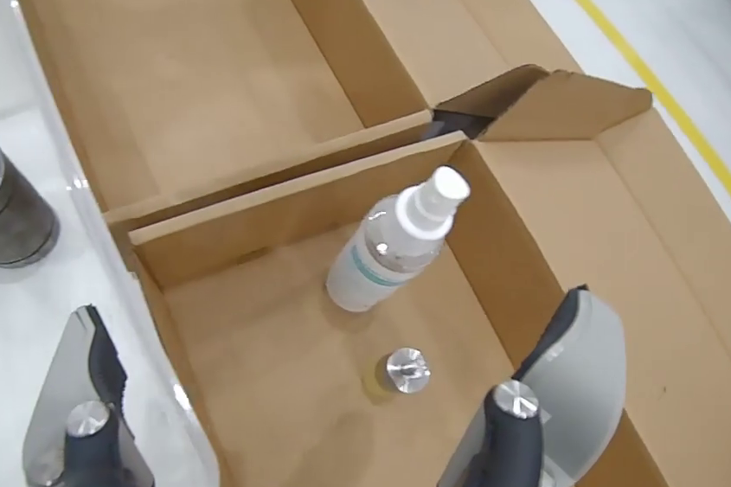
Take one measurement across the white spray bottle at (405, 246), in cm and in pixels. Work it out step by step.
Physical span ≈ 3.8 cm
Edge pixels: (369, 211), (426, 267)
Span in the image = sqrt((426 - 369)^2 + (267 - 211)^2) = 80 px
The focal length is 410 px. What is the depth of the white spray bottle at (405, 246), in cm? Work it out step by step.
Distance from the camera = focal length * physical span / span in the image = 410 * 3.8 / 80 = 19.5 cm
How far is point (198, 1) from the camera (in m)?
0.34
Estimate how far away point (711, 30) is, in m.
1.73
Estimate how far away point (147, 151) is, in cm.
29.1
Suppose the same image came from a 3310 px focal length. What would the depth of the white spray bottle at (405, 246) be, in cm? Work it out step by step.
Distance from the camera = focal length * physical span / span in the image = 3310 * 3.8 / 80 = 157.2 cm
